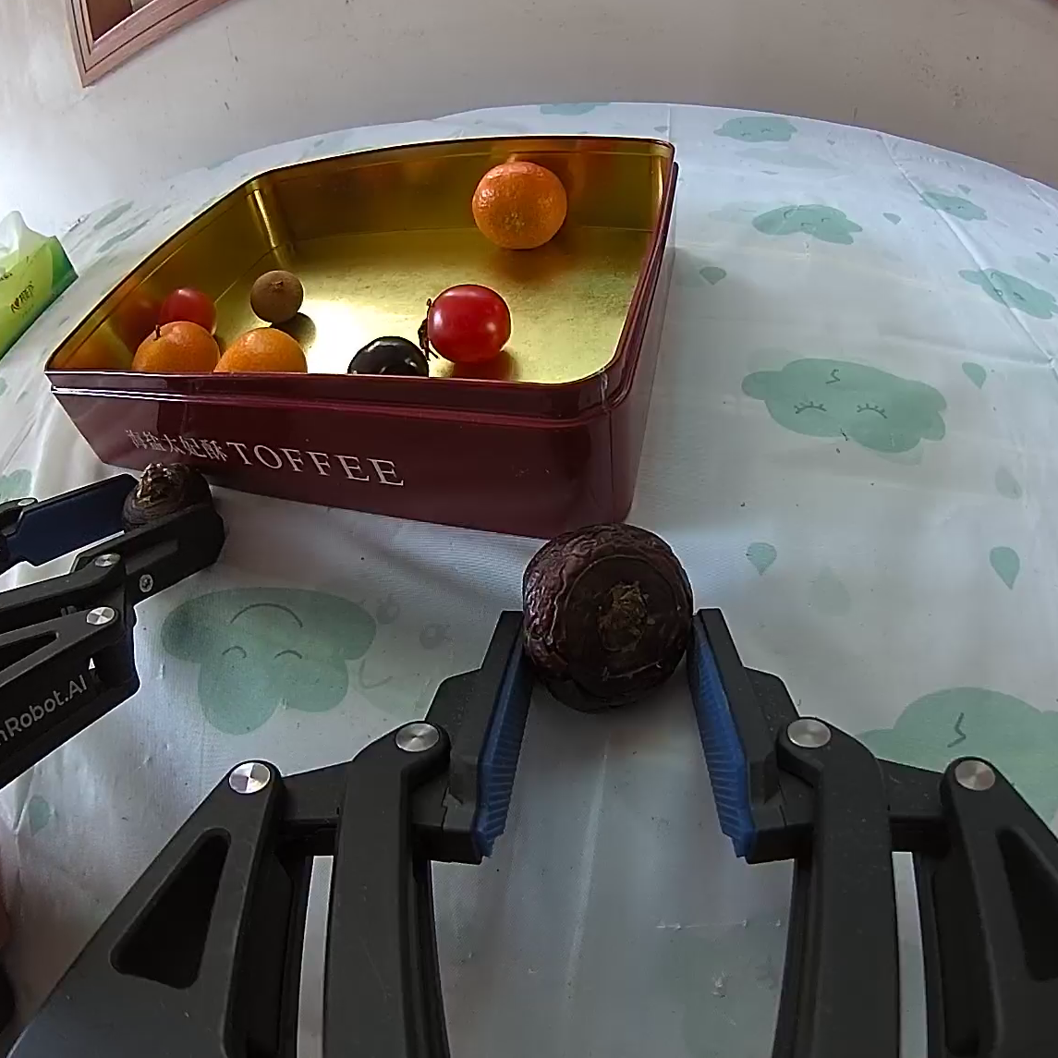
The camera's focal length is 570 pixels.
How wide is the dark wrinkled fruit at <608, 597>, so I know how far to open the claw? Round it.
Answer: 3 centimeters
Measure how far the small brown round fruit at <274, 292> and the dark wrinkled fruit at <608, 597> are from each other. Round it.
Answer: 20 centimeters
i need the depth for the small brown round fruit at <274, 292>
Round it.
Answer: 21 centimeters
